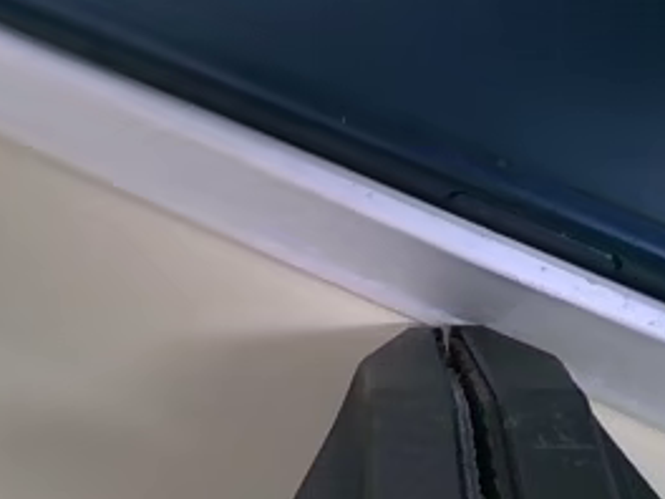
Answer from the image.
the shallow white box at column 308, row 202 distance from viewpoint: 9 centimeters
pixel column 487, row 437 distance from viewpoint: 7 centimeters
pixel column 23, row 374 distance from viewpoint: 10 centimeters
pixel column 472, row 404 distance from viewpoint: 8 centimeters
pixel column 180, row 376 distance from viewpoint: 10 centimeters
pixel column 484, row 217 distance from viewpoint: 9 centimeters
